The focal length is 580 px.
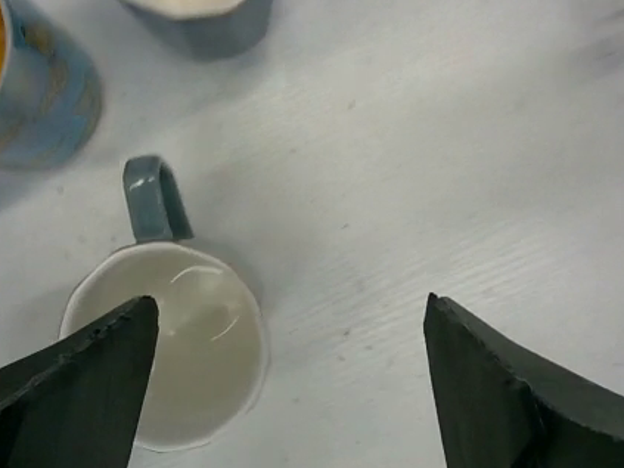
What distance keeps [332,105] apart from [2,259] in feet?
0.69

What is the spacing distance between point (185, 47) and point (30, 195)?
0.12m

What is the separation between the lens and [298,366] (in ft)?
1.12

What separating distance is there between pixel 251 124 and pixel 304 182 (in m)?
0.04

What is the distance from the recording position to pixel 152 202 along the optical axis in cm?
23.5

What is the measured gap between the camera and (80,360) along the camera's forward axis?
100 mm

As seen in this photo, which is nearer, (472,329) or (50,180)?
(472,329)

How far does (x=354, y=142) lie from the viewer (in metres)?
0.34

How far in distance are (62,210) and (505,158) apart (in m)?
0.26

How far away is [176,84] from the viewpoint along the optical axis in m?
0.33

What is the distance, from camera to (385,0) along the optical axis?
1.091 feet

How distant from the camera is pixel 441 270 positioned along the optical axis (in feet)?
1.12

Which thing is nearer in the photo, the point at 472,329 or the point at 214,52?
the point at 472,329

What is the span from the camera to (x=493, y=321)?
34.5 centimetres

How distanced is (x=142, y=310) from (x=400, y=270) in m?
0.22

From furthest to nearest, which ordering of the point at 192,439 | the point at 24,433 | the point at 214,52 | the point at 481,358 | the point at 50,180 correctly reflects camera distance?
the point at 50,180
the point at 214,52
the point at 192,439
the point at 481,358
the point at 24,433

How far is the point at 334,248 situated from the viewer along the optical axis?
0.34m

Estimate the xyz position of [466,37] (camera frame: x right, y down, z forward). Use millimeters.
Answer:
(91, -115, 336)

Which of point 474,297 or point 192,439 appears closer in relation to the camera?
point 192,439

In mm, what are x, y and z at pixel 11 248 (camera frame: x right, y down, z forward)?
(-173, 9, 330)

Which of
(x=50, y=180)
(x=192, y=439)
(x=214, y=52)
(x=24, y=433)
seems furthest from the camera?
(x=50, y=180)

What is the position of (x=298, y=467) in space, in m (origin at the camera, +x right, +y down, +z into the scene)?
(-0.008, 0.140, 0.345)

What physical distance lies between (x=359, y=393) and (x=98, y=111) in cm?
22.2
